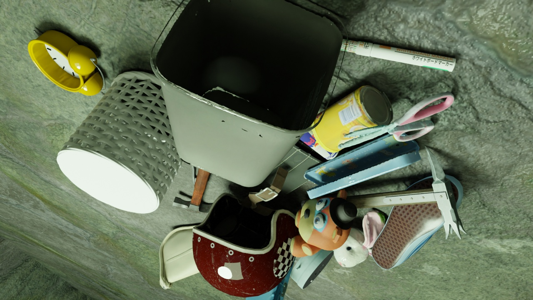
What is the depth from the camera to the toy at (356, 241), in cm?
82.4
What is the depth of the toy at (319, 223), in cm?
70.7
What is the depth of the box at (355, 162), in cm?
64.9
